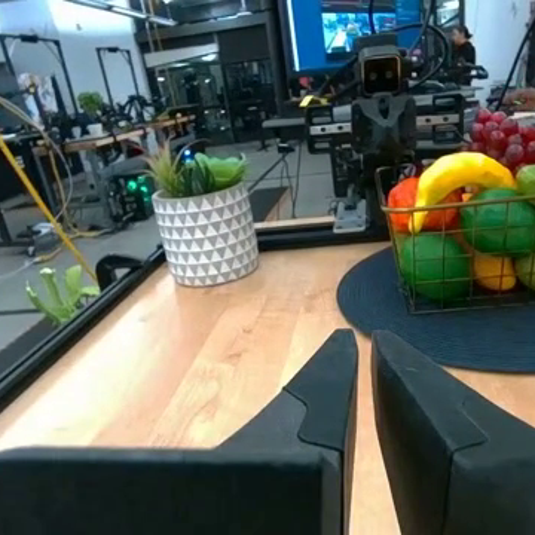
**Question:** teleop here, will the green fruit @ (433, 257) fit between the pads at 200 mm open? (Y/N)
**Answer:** Y.

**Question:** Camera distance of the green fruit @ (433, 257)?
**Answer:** It's about 47 cm away.

